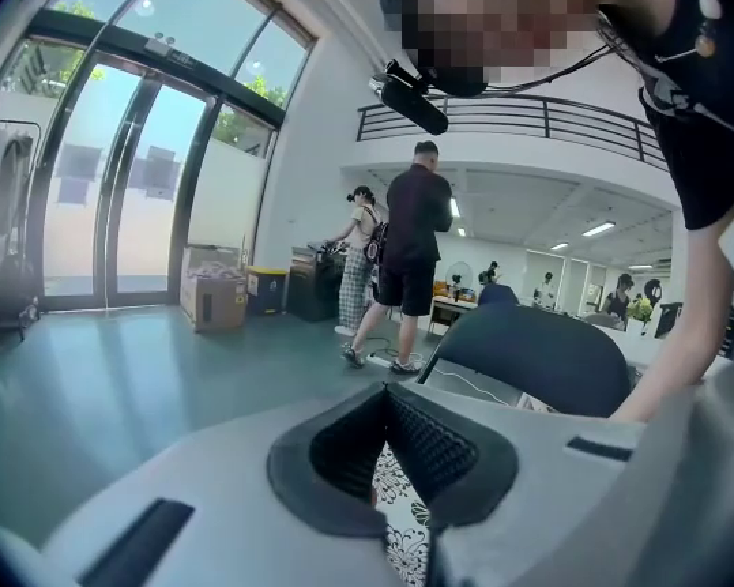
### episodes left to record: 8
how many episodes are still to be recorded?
8 episodes

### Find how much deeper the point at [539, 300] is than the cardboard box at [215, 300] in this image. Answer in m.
2.87

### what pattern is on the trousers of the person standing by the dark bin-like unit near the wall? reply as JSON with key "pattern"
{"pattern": "plaid"}

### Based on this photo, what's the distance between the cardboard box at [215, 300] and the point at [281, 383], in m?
0.98

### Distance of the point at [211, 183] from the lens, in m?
1.89

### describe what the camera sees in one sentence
A wide-angle view of a bright room with glass doors on the left, a few people standing around, a cardboard box on the floor, a railed balcony above, and a grey device with a black-rimmed opening up close.

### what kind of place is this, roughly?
a bright indoor workspace

